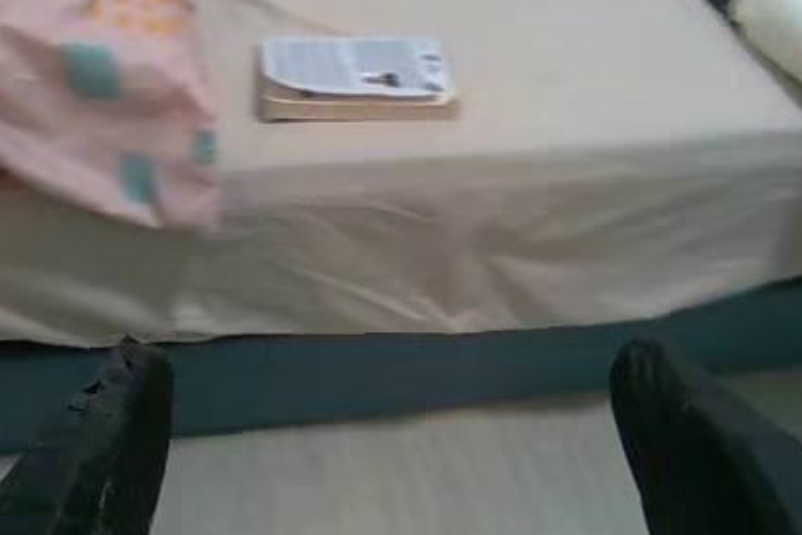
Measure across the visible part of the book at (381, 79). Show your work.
Real size ~ 19.4 cm
Opposite edges: (258, 79), (451, 79)
Apparent size = 451 - 258 = 193 px
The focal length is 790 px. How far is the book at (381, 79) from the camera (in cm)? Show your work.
Depth = focal length * real size / apparent size = 790 * 19.4 / 193 = 79.4 cm
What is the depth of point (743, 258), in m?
0.88
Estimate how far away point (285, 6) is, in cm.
91.1
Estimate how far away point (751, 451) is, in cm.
7.7
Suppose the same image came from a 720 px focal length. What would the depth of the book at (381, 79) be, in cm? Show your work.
Depth = focal length * real size / apparent size = 720 * 19.4 / 193 = 72.4 cm
